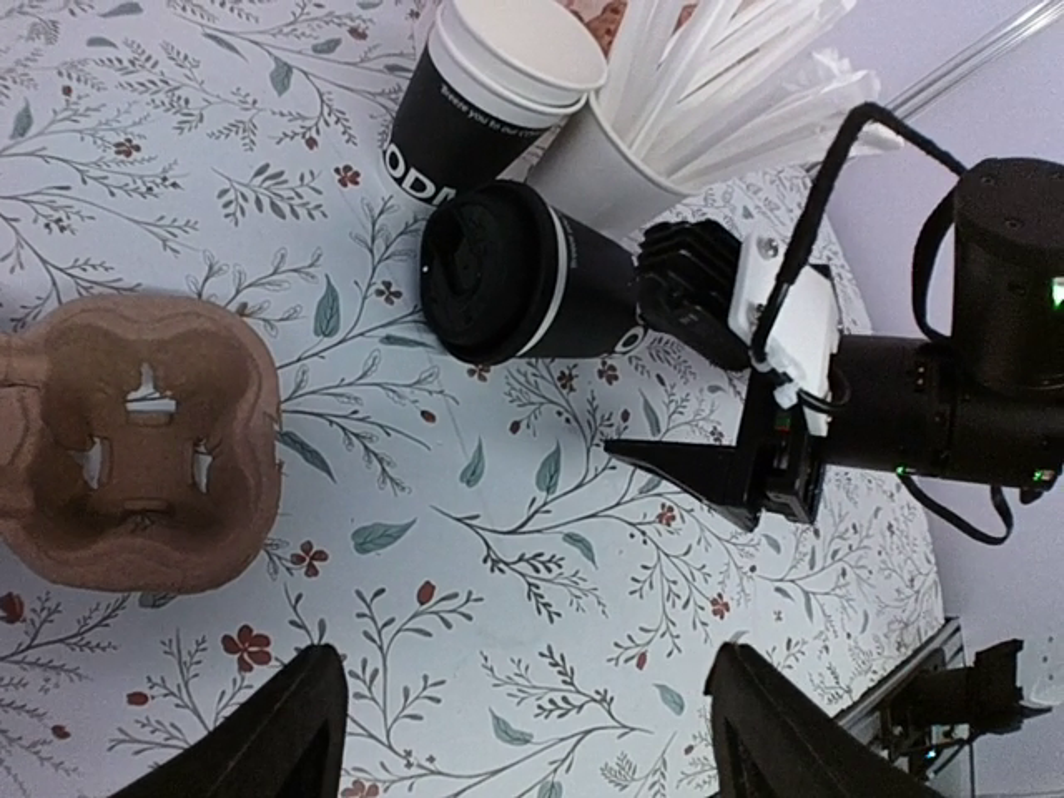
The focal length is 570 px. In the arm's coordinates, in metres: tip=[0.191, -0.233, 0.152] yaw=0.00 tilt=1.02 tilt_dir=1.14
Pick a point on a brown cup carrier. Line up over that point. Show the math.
Brown cup carrier: at (138, 489)
Where the gripper would land: (326, 649)
Offset right in the picture: about -0.085 m
Offset up in the picture: about 0.051 m
Picture right, in the arm's axes = (cos(yaw), sin(yaw)) = (cos(0.00), sin(0.00)) = (1.000, 0.000)
Picture up, in the arm's axes = (-sin(yaw), cos(yaw)) = (0.000, 1.000)
Move = offset right * picture right + offset up * picture up = -0.085 * (1.000, 0.000) + 0.051 * (0.000, 1.000) = (-0.085, 0.051) m
Target = tip + move = (0.191, -0.233) + (-0.085, 0.051) = (0.106, -0.182) m
Length of the move = sqrt((-0.085)^2 + 0.051^2) = 0.099 m
Lined up already (within 0.02 m)? 0.099 >= 0.02, so no
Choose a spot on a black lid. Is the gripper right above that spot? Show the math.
Black lid: at (489, 245)
Where the gripper would land: (326, 649)
Offset right in the picture: about 0.036 m
Offset up in the picture: about 0.173 m
Picture right, in the arm's axes = (cos(yaw), sin(yaw)) = (cos(0.00), sin(0.00)) = (1.000, 0.000)
Picture up, in the arm's axes = (-sin(yaw), cos(yaw)) = (0.000, 1.000)
Move = offset right * picture right + offset up * picture up = 0.036 * (1.000, 0.000) + 0.173 * (0.000, 1.000) = (0.036, 0.173) m
Target = tip + move = (0.191, -0.233) + (0.036, 0.173) = (0.227, -0.060) m
Length of the move = sqrt(0.036^2 + 0.173^2) = 0.177 m
Lined up (within 0.02 m)? 0.177 >= 0.02, so no
